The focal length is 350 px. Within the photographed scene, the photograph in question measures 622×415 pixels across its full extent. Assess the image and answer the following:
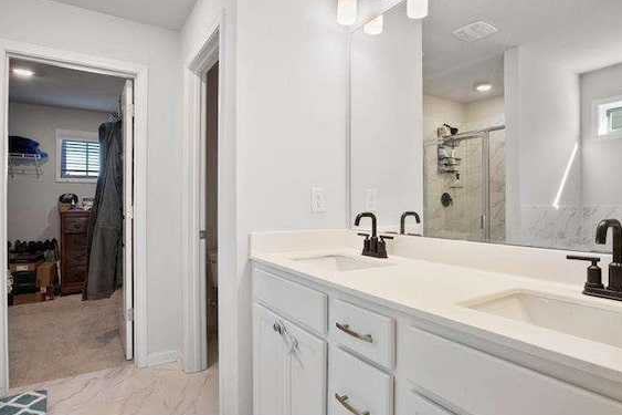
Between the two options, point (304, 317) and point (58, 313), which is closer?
point (304, 317)

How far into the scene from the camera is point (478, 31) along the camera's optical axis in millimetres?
1389

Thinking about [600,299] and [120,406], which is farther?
[120,406]

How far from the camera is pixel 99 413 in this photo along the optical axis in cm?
194

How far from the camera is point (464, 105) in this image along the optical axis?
1.43m

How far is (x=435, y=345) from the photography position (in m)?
0.74

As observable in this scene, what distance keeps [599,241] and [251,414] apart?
1.50m

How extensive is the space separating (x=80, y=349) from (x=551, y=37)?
345 cm

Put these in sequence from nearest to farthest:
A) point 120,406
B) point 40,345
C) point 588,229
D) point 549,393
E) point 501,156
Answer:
point 549,393 → point 588,229 → point 501,156 → point 120,406 → point 40,345

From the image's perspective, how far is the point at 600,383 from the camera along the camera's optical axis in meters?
0.51

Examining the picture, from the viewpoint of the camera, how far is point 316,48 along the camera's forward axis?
1.83m

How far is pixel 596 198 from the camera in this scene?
1011mm

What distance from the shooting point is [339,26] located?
192 cm

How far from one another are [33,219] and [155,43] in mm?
3450

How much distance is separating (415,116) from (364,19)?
654 millimetres

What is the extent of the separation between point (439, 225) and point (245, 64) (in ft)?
3.68

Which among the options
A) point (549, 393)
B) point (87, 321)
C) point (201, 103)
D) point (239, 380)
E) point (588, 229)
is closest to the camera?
point (549, 393)

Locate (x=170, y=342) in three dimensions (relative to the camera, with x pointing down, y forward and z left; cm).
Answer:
(96, 257, 100)

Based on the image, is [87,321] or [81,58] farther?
[87,321]

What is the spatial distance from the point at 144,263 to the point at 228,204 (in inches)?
46.9

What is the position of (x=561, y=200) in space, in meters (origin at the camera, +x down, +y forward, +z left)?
(-0.02, 1.09, -0.80)

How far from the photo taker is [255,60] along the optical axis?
1.63 m

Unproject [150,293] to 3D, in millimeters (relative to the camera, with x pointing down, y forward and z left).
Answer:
(599, 2507, 1109)
